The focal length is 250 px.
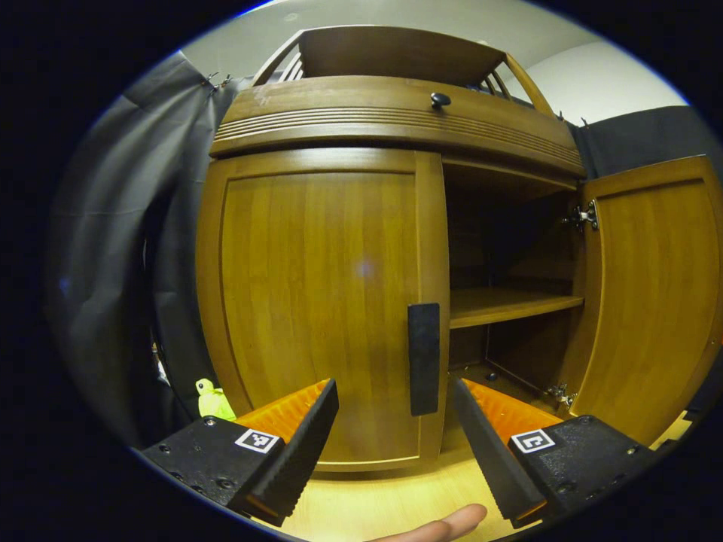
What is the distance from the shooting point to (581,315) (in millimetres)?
266

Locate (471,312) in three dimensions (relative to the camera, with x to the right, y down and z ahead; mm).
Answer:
(147, 63, 294)

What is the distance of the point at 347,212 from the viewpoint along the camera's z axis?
0.23m

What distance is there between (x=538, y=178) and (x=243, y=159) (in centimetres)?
37.8

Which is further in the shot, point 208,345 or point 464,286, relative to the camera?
point 464,286

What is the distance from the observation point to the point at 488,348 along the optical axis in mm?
614

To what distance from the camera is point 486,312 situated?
27.8 centimetres

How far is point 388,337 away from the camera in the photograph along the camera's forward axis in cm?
23.5

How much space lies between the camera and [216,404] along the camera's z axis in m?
0.31

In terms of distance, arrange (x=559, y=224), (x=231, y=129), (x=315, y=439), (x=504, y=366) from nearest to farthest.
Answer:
1. (x=315, y=439)
2. (x=231, y=129)
3. (x=559, y=224)
4. (x=504, y=366)

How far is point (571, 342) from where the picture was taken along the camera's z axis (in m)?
0.28

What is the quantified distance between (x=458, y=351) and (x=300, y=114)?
2.314 ft

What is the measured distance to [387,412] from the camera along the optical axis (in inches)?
9.30

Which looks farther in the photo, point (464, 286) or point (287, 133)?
point (464, 286)

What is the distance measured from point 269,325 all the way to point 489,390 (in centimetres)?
20.4

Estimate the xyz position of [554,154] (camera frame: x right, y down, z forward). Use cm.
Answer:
(27.3, -20.1, 22.7)

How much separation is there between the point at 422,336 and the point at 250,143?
293 millimetres

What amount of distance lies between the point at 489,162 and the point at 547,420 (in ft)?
1.00

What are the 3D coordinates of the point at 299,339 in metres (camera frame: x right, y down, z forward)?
(-0.065, 0.078, 0.230)

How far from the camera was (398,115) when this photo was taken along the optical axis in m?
0.22

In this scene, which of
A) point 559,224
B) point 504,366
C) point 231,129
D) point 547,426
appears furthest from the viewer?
point 504,366

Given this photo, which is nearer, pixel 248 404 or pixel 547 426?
pixel 547 426

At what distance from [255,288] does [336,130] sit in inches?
8.06
